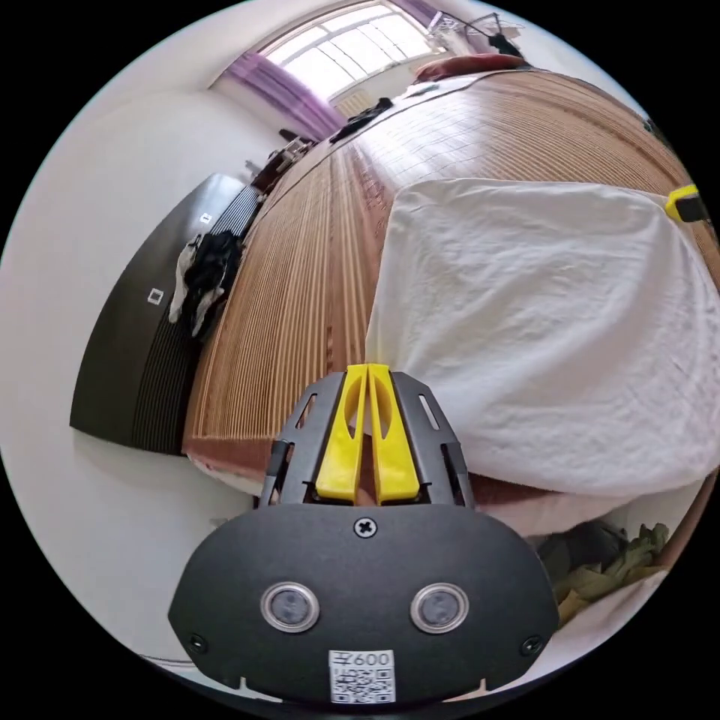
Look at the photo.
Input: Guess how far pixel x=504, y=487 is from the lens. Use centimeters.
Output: 15.0 centimeters.
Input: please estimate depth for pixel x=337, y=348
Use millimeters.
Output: About 305 millimeters.
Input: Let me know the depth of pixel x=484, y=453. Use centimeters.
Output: Close to 15.3 centimeters.
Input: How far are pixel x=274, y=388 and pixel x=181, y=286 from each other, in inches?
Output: About 34.1 inches apart.
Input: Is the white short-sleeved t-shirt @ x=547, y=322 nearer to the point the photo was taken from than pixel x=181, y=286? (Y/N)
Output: Y
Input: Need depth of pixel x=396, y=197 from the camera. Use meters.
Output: 0.309 meters.
